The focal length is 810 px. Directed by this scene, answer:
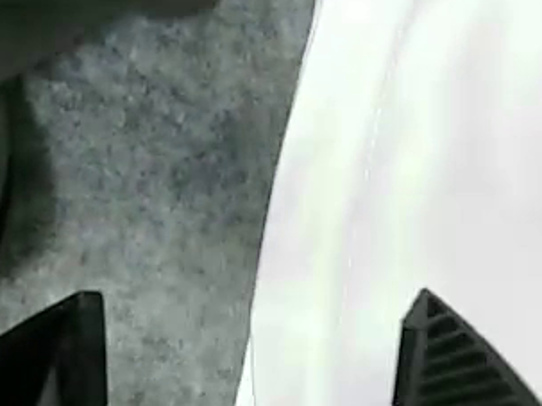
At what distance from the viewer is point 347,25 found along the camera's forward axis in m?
0.164

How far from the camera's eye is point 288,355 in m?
0.176

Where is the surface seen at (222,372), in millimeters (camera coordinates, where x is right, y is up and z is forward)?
(-10, -36, 175)

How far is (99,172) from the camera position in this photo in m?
0.163

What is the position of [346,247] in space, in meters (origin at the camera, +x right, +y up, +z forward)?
(0.015, -0.009, 0.174)

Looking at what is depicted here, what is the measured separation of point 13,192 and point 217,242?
43mm

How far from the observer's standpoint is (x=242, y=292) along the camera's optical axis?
6.79 inches

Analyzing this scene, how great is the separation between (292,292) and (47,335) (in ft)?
0.233

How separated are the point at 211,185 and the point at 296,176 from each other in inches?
0.68

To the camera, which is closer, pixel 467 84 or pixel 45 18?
pixel 45 18

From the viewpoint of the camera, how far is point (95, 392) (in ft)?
0.388

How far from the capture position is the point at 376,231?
6.89 inches

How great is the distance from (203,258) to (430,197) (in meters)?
0.049

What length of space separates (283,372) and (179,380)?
0.072ft

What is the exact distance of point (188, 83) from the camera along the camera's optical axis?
0.162 m

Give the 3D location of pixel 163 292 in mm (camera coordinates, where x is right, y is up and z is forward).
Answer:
(-22, -19, 170)

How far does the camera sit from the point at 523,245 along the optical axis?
18.1cm

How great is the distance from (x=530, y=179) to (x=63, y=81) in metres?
0.098

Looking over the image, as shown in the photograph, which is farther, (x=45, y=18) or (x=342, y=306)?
(x=342, y=306)

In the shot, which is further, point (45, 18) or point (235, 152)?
point (235, 152)

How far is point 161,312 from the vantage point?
0.170 metres
